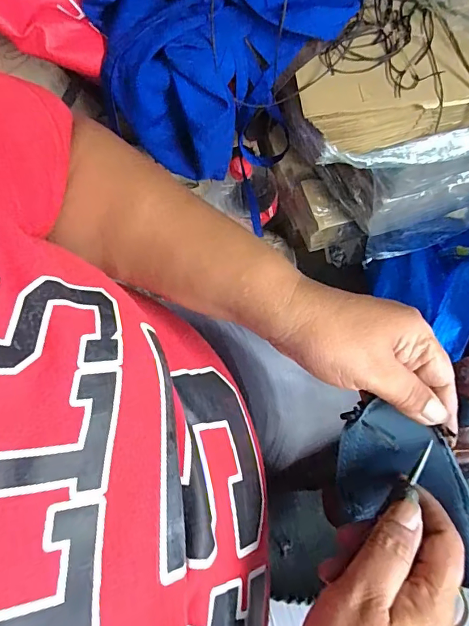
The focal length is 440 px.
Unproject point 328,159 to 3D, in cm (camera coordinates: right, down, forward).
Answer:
(9.9, -16.2, 44.3)

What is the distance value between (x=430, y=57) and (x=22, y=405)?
1.567 feet

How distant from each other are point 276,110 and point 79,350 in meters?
0.383

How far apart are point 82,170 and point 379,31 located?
0.352 meters

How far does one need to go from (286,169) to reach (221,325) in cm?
36.3

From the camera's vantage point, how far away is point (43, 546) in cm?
16.5

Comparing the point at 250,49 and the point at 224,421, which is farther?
the point at 250,49

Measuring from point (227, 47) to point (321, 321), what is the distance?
0.304 meters

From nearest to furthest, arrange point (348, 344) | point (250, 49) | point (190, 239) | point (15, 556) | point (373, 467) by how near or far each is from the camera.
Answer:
point (15, 556), point (348, 344), point (190, 239), point (373, 467), point (250, 49)

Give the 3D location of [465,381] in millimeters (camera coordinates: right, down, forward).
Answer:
(183, 51, 352)

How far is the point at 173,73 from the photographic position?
0.379m

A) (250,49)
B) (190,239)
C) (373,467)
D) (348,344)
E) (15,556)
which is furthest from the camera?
(250,49)

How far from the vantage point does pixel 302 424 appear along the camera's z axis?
1.293ft

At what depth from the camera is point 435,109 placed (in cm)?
41.6

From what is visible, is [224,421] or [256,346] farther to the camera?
[256,346]

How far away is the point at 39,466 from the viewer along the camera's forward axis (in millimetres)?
168

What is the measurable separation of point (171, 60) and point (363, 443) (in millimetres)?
343

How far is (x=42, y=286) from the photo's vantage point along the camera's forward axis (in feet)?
0.604

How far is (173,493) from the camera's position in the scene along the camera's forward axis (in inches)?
8.10

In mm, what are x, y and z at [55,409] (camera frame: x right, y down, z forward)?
(-67, 35, 175)

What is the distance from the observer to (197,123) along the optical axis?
42.0 centimetres

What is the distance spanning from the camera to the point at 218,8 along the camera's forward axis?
37.5cm
